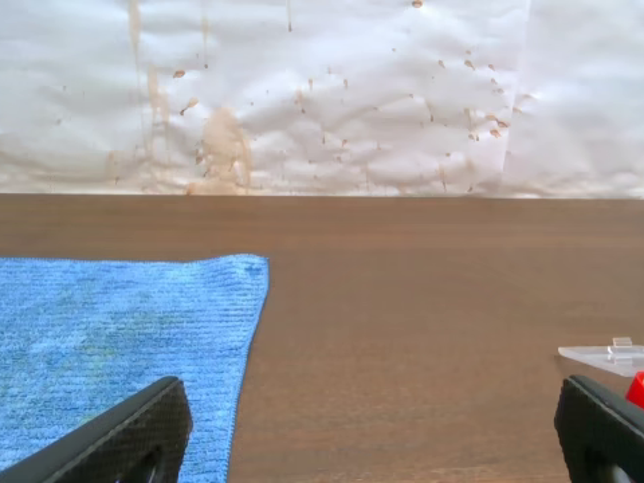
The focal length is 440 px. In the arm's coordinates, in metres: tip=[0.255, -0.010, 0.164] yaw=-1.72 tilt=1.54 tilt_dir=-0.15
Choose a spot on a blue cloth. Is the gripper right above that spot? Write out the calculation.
Blue cloth: at (69, 330)
Spot straight below the gripper: below the image
Gap right in the image ≈ -0.243 m
Gap up in the image ≈ 0.191 m
Image right, in the arm's axes = (cos(yaw), sin(yaw)) = (cos(-1.72), sin(-1.72)) = (-0.149, -0.989)
Image up, in the arm's axes = (-sin(yaw), cos(yaw)) = (0.989, -0.149)
Move = gap right × image right + gap up × image up = -0.243 × (-0.149, -0.989) + 0.191 × (0.989, -0.149) = (0.225, 0.212) m
New position = tip + move = (0.255, -0.010) + (0.225, 0.212) = (0.480, 0.202) m
Distance to move = √(0.225² + 0.212²) = 0.309 m
Lined up (within 0.02 m)? 0.309 ≥ 0.02, so no
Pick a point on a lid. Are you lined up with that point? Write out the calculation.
Lid: at (623, 360)
Spot straight below the gripper: below the image
Gap right in the image ≈ 0.209 m
Gap up in the image ≈ 0.208 m
Image right, in the arm's axes = (cos(yaw), sin(yaw)) = (cos(-1.72), sin(-1.72)) = (-0.149, -0.989)
Image up, in the arm's axes = (-sin(yaw), cos(yaw)) = (0.989, -0.149)
Move = gap right × image right + gap up × image up = 0.209 × (-0.149, -0.989) + 0.208 × (0.989, -0.149) = (0.175, -0.238) m
New position = tip + move = (0.255, -0.010) + (0.175, -0.238) = (0.430, -0.248) m
Distance to move = √(0.175² + (-0.238)²) = 0.295 m
Lined up (within 0.02 m)? 0.295 ≥ 0.02, so no
